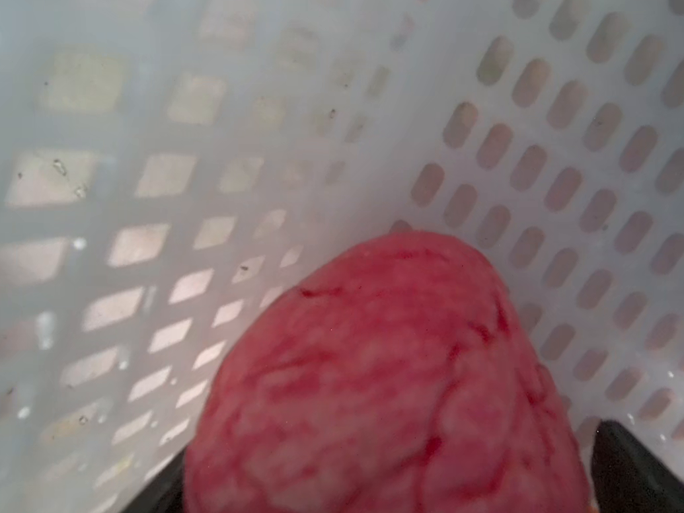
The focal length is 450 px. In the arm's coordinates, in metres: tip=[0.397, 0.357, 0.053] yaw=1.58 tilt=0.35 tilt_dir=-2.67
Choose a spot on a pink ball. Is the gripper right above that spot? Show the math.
Pink ball: pixel (342, 418)
Going straight down, the gripper lands at: (417, 366)
Gap right in the image ≈ -0.004 m
Gap up in the image ≈ 0.025 m (as if seen from straight overhead; perspective puts the point's pixel below the landing spot)
Image right, in the arm's axes = (cos(yaw), sin(yaw)) = (cos(1.58), sin(1.58)) = (-0.009, 1.000)
Image up, in the arm's axes = (-sin(yaw), cos(yaw)) = (-1.000, -0.009)
Move = gap right · image right + gap up · image up = -0.004 · (-0.009, 1.000) + 0.025 · (-1.000, -0.009) = (-0.025, -0.004) m
New position = tip + move = (0.397, 0.357) + (-0.025, -0.004) = (0.372, 0.353) m
Distance to move = √((-0.025)² + (-0.004)²) = 0.025 m
Lined up (within 0.02 m)? 0.025 ≥ 0.02, so no
